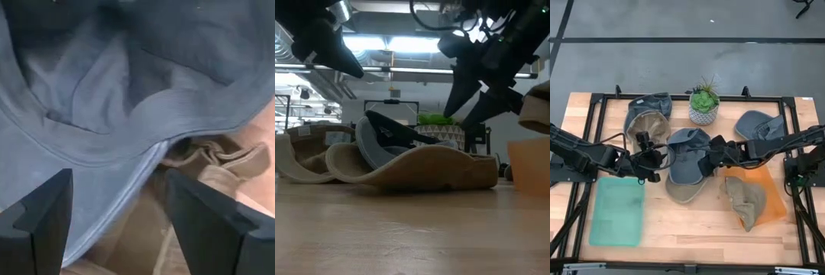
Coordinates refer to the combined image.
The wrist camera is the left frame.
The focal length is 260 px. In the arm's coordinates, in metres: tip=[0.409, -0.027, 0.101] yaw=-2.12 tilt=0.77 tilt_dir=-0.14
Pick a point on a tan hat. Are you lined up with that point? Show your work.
Tan hat: at (216, 159)
Where the gripper would land if lowered straight down: (140, 191)
Error right in the image ~ 0.042 m
Error up in the image ~ 0.020 m
Image right, in the arm's axes = (cos(yaw), sin(yaw)) = (cos(-2.12), sin(-2.12)) = (-0.522, -0.853)
Image up, in the arm's axes = (-sin(yaw), cos(yaw)) = (0.853, -0.522)
Move = error right * image right + error up * image up = 0.042 * (-0.522, -0.853) + 0.020 * (0.853, -0.522) = (-0.005, -0.046) m
Goal = tip + move = (0.409, -0.027) + (-0.005, -0.046) = (0.404, -0.073) m
Distance to move = sqrt((-0.005)**2 + (-0.046)**2) = 0.046 m
Lined up (within 0.02 m)? 0.046 >= 0.02, so no
